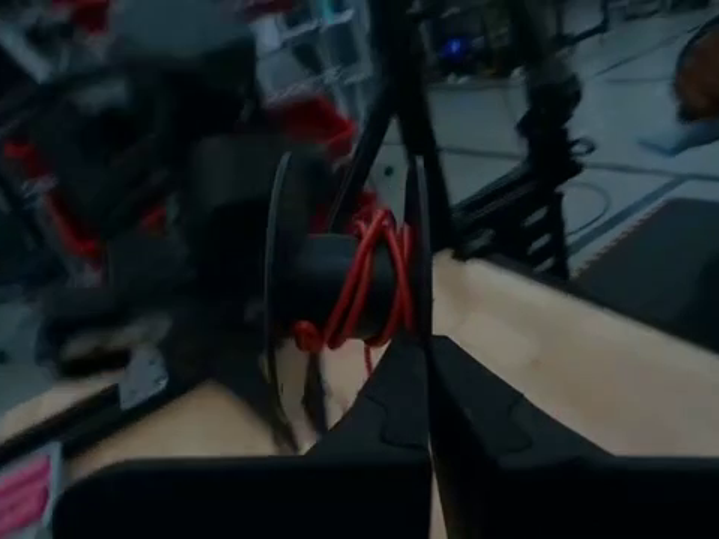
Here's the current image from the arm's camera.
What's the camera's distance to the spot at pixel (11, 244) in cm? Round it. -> 270
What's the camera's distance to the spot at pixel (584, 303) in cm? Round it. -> 48
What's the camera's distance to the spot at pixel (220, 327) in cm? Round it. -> 23
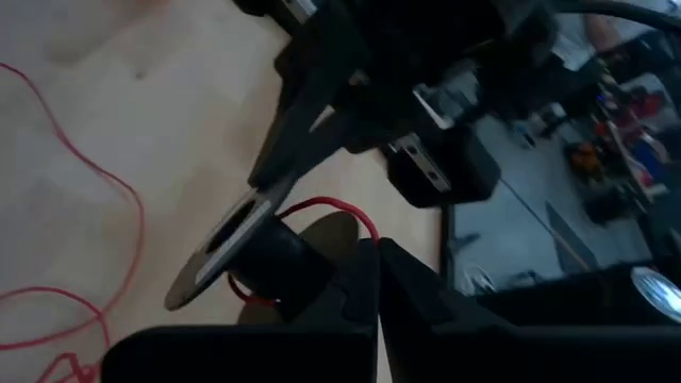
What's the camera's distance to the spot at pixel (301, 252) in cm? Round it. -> 13
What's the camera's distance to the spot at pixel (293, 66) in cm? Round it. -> 17
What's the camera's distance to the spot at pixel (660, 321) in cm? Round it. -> 68
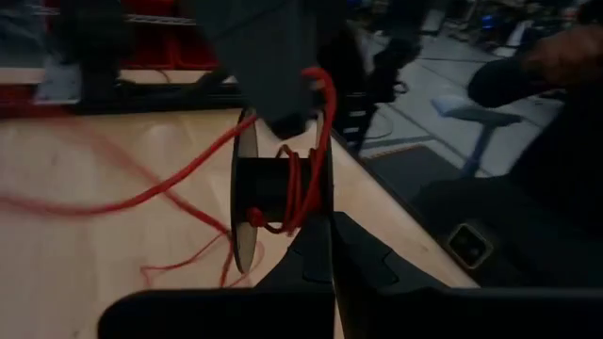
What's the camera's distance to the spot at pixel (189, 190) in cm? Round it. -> 39
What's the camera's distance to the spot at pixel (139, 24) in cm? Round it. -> 166
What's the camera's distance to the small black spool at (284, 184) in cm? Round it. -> 13
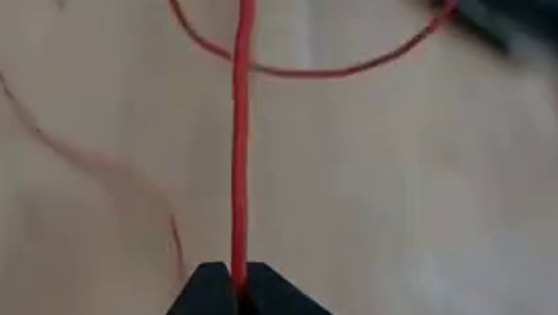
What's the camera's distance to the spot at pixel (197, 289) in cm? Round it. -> 9
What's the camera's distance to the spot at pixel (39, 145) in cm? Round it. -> 32
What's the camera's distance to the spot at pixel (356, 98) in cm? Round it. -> 48
